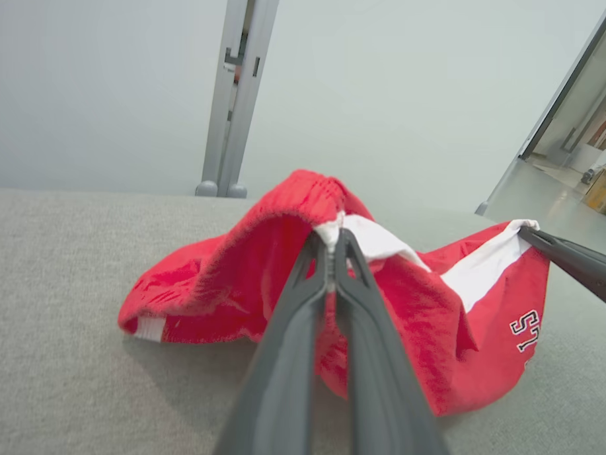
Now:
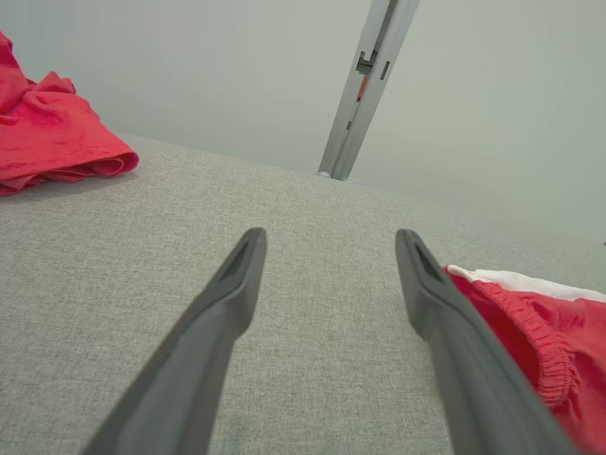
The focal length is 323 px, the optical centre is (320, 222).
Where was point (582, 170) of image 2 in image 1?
[453, 145]
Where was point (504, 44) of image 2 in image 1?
[371, 33]
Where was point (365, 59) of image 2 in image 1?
[233, 55]
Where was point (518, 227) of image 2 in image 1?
[403, 215]
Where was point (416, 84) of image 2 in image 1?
[291, 78]
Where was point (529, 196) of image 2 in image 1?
[412, 174]
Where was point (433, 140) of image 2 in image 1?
[318, 133]
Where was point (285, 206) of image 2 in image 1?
[148, 252]
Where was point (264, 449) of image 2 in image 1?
out of view
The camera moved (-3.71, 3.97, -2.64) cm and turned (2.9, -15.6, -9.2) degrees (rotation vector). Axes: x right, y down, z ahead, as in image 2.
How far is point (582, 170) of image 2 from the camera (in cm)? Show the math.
In image 1: (453, 145)
Lens distortion: too large to triangulate
Estimated depth ≈ 83.5 cm
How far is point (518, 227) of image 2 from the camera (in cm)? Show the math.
In image 1: (403, 215)
Lens distortion: small
Without the rotation = (403, 215) rotated by (-2.9, 15.6, 9.2) degrees = (505, 254)
Shift in y = 254 − 227 = 27 px
Pixels from centre = 254 − 222 = 32 px
Depth = (focal length × move down − pixels from centre × move ahead) / shift = (323 × 3.97 − 32 × (-2.64)) / 27 = (1282.31 − (-84.48)) / 27 = 1366.79 / 27 = 50.6 cm
